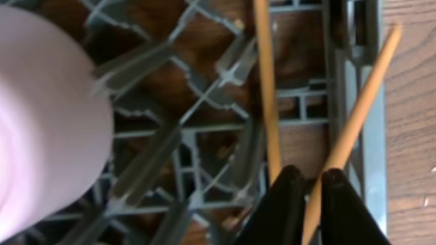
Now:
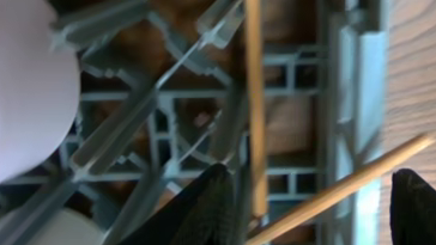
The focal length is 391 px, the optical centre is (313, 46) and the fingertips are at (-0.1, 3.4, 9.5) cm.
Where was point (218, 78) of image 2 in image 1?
[237, 112]
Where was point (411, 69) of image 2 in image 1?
[417, 95]
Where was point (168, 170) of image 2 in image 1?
[193, 201]
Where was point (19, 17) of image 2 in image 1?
[62, 67]
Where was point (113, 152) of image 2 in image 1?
[143, 185]
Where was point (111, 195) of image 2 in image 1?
[140, 228]
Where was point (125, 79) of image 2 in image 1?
[152, 117]
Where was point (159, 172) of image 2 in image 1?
[185, 204]
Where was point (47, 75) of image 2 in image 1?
[85, 118]
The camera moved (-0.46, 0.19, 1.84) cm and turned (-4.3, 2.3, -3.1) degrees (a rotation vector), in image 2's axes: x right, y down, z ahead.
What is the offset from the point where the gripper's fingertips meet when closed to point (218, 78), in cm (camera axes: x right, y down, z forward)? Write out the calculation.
Match in image 1: (237, 112)
Lens distortion: small
Corrected for the turn = (237, 112) rotated by (4.3, -2.3, 3.1) degrees = (219, 78)
Shift in x = 219 - 218 = 1 px, too small to triangulate
Depth by eye ≈ 22.9 cm
Right of the camera = (x - centre x) × depth / focal length = (218 - 313) × 22.9 / 391 = -5.6 cm
Down from the camera = (y - centre y) × depth / focal length = (78 - 46) × 22.9 / 391 = 1.9 cm
From the fingertips = (right, down, depth) - fingertips = (-5.6, 1.9, 22.9) - (-0.1, 3.4, 9.5) = (-5.5, -1.5, 13.4) cm
Between the fingers? no
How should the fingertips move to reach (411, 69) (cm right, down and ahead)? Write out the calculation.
Match in image 1: (417, 95)
Lens distortion: small
Corrected for the turn = (417, 95) rotated by (4.3, -2.3, 3.1) degrees = (398, 70)
Shift in x = 398 - 411 = -13 px
Pixels from centre = 398 - 313 = 85 px
Depth = (focal length × move right - pixels from centre × move ahead) / shift = (391 × (-0.46) - 85 × 1.84) / (-13) = (-179.86 - 156.4) / (-13) = -336.26 / (-13) = 25.9 cm
Right of the camera = (x - centre x) × depth / focal length = (411 - 313) × 25.9 / 391 = 6.5 cm
Down from the camera = (y - centre y) × depth / focal length = (69 - 46) × 25.9 / 391 = 1.5 cm
From the fingertips = (right, down, depth) - fingertips = (6.5, 1.5, 25.9) - (-0.1, 3.4, 9.5) = (6.6, -1.9, 16.4) cm
Between the fingers? no
